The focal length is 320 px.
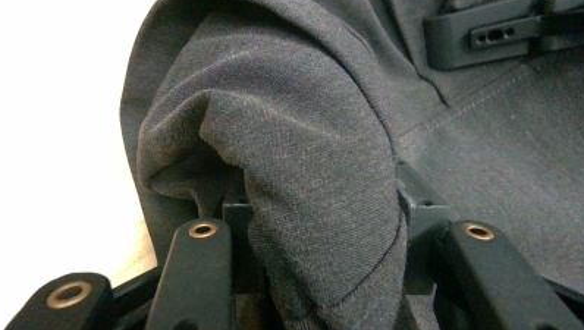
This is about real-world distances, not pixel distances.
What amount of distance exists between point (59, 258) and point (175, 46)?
0.101 metres

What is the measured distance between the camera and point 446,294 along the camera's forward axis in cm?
7.0

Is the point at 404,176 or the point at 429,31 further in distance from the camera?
the point at 429,31

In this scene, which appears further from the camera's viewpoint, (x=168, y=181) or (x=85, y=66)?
(x=85, y=66)

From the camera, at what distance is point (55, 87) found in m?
0.177

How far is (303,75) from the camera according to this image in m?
0.078

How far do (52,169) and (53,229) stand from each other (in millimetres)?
32

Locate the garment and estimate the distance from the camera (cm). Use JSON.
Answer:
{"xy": [311, 175], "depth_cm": 7.0}

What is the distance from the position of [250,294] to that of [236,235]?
0.015 metres

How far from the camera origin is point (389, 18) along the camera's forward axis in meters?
0.138

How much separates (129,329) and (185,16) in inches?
3.47

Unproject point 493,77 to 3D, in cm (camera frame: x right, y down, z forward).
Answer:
(8.8, -3.8, 13.8)

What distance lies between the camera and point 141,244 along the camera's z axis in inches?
5.63

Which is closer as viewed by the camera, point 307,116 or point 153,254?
point 307,116

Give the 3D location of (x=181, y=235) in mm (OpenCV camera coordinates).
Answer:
(-24, 16, 70)

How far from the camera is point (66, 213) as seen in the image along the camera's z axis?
0.142 metres

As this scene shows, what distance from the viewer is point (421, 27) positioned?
0.137m

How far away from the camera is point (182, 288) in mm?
55
